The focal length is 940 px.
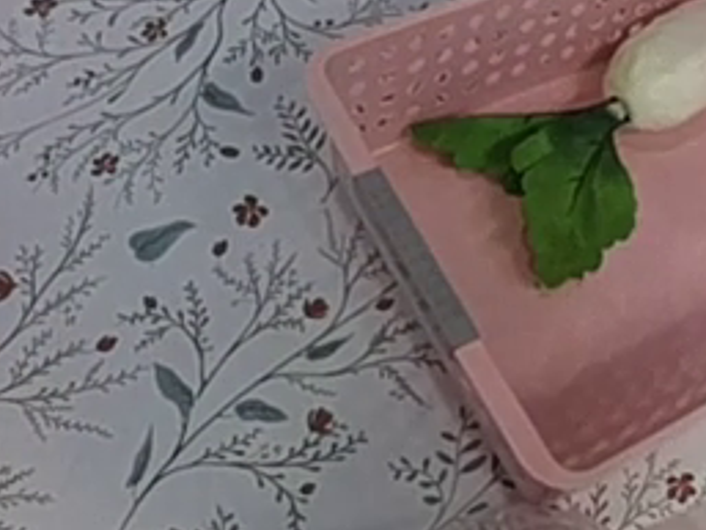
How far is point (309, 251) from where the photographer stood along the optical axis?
0.44 m

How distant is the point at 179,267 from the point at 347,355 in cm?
9.0

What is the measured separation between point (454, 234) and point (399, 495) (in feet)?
0.41

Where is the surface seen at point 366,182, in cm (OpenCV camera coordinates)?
(0.5, -3.1, 35.8)

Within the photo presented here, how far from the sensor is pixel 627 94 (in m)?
0.44

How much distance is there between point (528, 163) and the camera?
0.42 metres

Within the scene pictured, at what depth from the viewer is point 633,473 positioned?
387 mm

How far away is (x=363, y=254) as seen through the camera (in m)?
0.44

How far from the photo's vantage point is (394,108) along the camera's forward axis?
43.8cm

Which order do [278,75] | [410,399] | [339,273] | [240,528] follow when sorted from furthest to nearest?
1. [278,75]
2. [339,273]
3. [410,399]
4. [240,528]

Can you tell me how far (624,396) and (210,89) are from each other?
26.1 centimetres

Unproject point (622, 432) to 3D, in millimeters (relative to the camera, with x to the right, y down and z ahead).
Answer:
(117, 73, 392)

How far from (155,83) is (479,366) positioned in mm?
257

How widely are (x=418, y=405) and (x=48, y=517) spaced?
0.555 ft

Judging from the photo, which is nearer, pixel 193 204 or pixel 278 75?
pixel 193 204

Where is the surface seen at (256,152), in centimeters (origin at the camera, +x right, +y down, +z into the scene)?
(-4.8, -5.6, 46.4)

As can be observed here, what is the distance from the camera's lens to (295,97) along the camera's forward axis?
480mm

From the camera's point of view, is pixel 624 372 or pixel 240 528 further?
pixel 624 372

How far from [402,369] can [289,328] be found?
0.05m

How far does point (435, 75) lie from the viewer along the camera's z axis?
43.1 cm

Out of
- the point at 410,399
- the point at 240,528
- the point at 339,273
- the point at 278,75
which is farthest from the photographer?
the point at 278,75

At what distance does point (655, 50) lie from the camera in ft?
1.42
